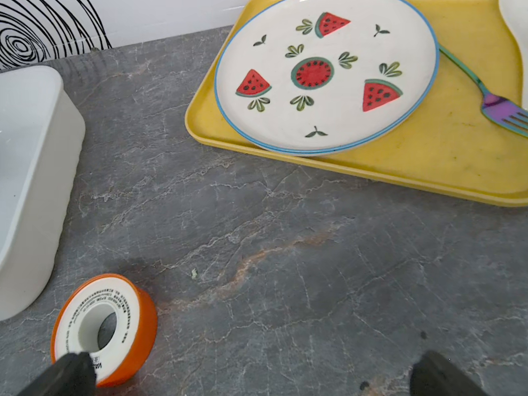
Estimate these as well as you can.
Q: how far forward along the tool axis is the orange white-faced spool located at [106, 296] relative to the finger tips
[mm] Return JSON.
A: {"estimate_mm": 124}
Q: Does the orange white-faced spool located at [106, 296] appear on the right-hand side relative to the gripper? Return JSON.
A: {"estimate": false}
